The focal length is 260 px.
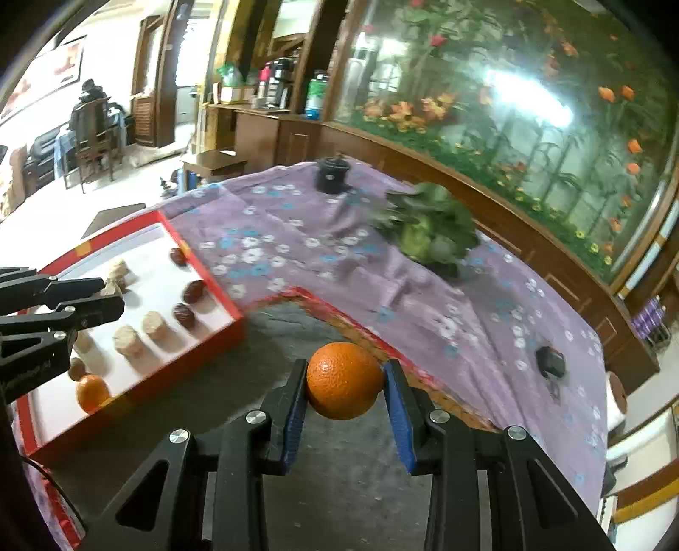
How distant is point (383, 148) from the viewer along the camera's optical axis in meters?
1.12

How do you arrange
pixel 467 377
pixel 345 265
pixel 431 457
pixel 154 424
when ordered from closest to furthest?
pixel 431 457 → pixel 154 424 → pixel 467 377 → pixel 345 265

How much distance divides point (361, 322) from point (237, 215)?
25.8 centimetres

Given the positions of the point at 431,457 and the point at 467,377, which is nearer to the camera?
the point at 431,457

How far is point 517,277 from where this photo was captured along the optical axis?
45.3 cm

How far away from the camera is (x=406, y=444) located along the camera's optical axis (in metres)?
0.07

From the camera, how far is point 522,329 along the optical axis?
0.35m

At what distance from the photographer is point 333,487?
161mm

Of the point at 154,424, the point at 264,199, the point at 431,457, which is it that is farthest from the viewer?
the point at 264,199

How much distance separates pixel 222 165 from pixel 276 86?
0.72 metres

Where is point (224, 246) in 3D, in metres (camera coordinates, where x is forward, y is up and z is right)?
(0.313, 0.072, -0.154)

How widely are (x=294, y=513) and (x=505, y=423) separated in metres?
0.23

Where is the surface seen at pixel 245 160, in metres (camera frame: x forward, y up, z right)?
(1.244, 0.791, -0.545)

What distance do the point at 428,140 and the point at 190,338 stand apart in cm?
129.7

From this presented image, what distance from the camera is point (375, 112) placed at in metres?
1.09

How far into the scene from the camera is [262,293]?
0.28 m

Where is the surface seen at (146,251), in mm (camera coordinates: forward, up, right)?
(269, 66, -256)

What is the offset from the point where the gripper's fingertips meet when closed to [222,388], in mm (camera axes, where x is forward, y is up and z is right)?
(62, -35, -100)

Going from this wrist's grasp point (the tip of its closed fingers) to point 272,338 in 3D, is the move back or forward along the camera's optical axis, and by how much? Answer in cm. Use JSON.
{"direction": "forward", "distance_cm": 10.6}

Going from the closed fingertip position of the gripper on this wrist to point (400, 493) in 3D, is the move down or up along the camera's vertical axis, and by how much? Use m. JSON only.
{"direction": "down", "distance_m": 0.117}

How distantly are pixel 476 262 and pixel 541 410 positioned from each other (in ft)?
0.96

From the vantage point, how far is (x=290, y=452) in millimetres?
69

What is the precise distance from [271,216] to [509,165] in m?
1.15

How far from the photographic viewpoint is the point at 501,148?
890 mm

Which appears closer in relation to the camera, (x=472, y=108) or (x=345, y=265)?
(x=345, y=265)

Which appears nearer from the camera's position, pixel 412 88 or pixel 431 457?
pixel 431 457

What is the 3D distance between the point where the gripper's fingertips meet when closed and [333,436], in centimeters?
9.4
